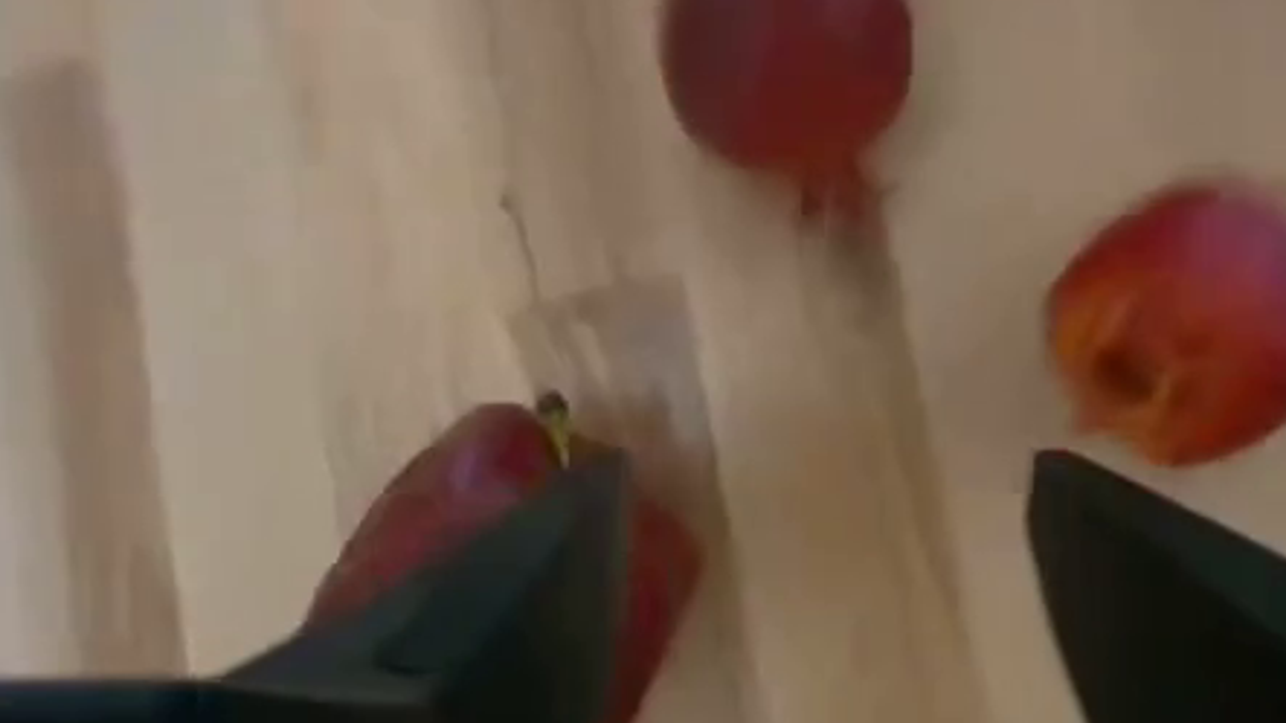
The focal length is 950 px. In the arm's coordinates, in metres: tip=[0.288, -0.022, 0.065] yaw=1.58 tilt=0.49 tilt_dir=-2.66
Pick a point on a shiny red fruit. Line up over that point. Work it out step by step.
Shiny red fruit: pixel (791, 47)
Spot straight below the gripper: (906, 461)
Error right in the image: about -0.013 m
Error up in the image: about 0.067 m
Image right, in the arm's axes = (cos(yaw), sin(yaw)) = (cos(1.58), sin(1.58)) = (-0.009, 1.000)
Image up, in the arm's axes = (-sin(yaw), cos(yaw)) = (-1.000, -0.009)
Move = error right * image right + error up * image up = -0.013 * (-0.009, 1.000) + 0.067 * (-1.000, -0.009) = (-0.067, -0.014) m
New position = tip + move = (0.288, -0.022) + (-0.067, -0.014) = (0.221, -0.036) m
Distance to move = sqrt((-0.067)^2 + (-0.014)^2) = 0.068 m
Lined up before the move (within 0.02 m)? 0.068 >= 0.02, so no
